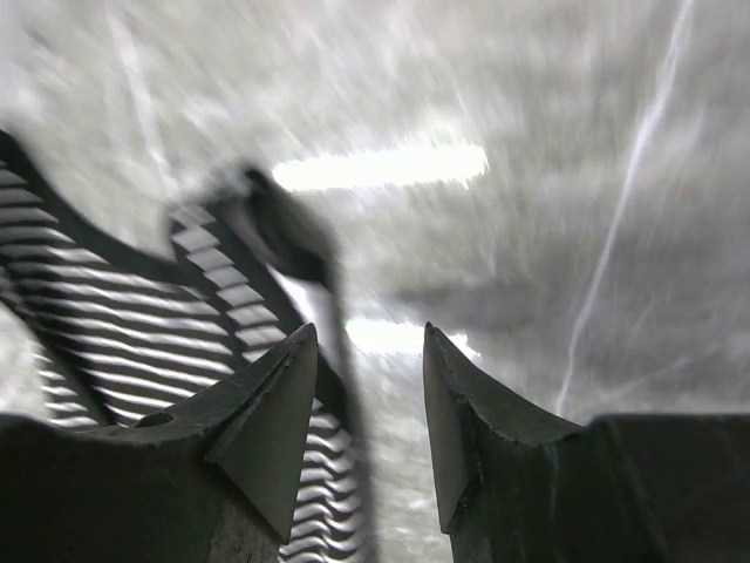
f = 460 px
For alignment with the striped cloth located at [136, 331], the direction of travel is left.
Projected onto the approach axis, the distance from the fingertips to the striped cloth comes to 0.04 m.
